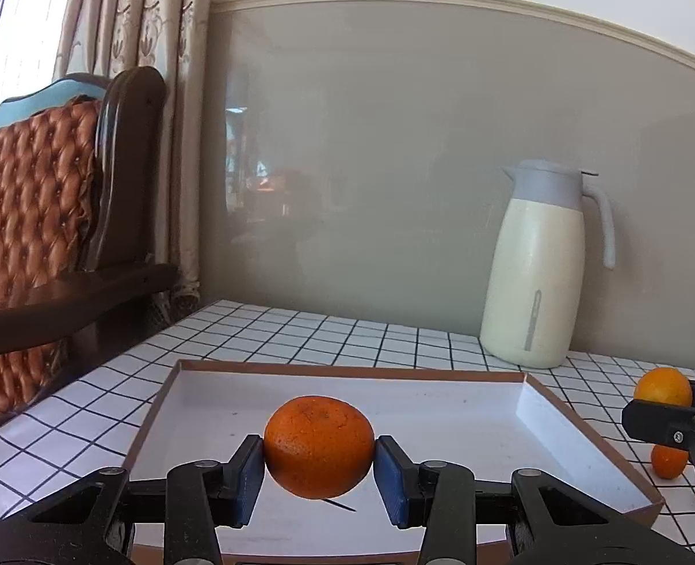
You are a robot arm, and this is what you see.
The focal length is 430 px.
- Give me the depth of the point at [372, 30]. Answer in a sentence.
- From the lens, the point at [372, 30] is about 63.8 centimeters away.
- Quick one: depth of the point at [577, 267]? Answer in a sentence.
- From the lens, the point at [577, 267] is about 52.5 centimeters away.
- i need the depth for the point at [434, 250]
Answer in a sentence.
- The point at [434, 250] is at a depth of 68.4 centimeters.
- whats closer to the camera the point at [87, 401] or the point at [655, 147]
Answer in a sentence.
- Checking the point at [87, 401] against the point at [655, 147], the one with less depth is the point at [87, 401].
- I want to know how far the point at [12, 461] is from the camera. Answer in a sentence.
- In camera coordinates, the point at [12, 461] has a depth of 23.3 centimeters.
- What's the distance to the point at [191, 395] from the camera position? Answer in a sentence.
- Looking through the camera, the point at [191, 395] is about 35.0 centimeters away.
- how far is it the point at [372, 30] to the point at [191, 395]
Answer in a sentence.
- A string stretched from the point at [372, 30] to the point at [191, 395] would measure 62.7 centimeters.
